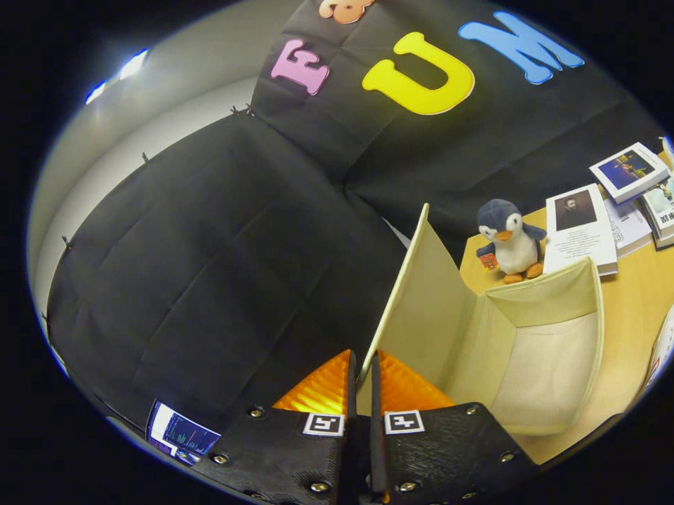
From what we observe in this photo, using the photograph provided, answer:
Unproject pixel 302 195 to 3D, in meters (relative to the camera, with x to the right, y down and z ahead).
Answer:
(-0.141, -0.265, 0.903)

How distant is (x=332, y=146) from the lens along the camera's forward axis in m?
0.901

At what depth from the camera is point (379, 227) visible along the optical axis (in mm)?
1001

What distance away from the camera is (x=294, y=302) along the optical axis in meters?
0.758

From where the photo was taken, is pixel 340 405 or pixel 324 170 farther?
pixel 324 170

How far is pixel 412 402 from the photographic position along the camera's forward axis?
0.247ft

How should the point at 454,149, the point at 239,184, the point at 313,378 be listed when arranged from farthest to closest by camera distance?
1. the point at 239,184
2. the point at 454,149
3. the point at 313,378

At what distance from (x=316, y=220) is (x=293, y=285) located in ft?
1.001

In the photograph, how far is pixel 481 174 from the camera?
63.1 cm

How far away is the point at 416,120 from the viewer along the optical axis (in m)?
0.619

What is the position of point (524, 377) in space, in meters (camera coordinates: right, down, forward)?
(0.313, 0.247, 0.236)

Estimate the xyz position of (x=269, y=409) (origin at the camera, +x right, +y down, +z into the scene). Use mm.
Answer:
(-29, 68, 66)

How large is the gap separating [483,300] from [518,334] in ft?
0.470

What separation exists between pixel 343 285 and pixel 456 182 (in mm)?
606

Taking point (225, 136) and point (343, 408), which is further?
point (225, 136)

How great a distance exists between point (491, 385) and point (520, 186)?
27.41 inches

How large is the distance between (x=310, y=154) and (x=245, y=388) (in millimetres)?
1127

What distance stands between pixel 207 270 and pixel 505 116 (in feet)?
3.542

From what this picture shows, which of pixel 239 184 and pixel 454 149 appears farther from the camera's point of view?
pixel 239 184

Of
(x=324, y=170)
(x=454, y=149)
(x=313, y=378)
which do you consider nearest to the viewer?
(x=313, y=378)

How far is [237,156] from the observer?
0.847 metres

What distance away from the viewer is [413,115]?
0.608m

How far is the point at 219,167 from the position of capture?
2.626 ft
